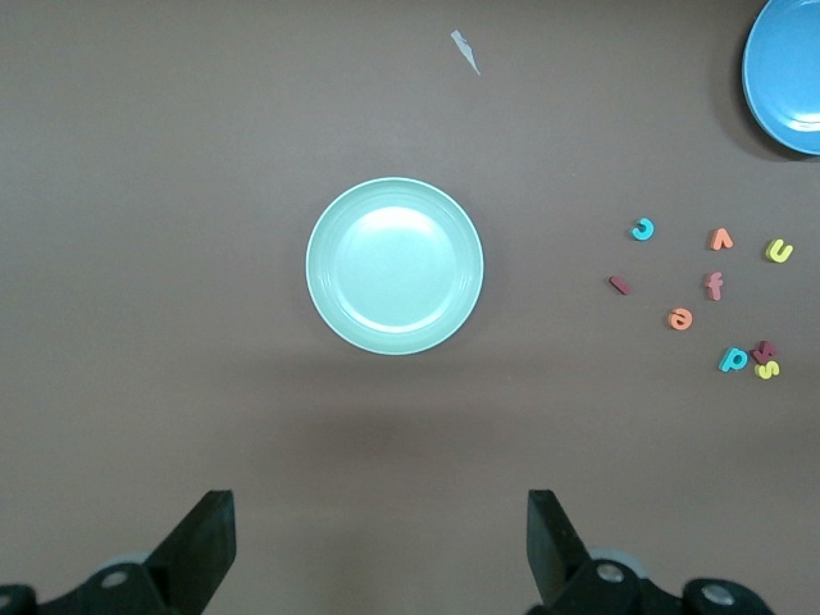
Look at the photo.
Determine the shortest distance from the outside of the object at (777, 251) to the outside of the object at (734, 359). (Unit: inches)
4.4
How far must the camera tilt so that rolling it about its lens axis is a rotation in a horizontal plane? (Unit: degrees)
7
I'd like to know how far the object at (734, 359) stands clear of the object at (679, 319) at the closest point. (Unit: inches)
2.3
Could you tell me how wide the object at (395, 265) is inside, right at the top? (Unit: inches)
7.3
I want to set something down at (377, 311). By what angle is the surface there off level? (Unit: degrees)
1
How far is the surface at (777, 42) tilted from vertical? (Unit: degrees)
81
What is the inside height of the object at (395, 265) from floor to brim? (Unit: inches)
0.7
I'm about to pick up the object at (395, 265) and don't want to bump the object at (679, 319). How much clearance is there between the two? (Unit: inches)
9.2
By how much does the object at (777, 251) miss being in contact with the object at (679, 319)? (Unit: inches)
4.4
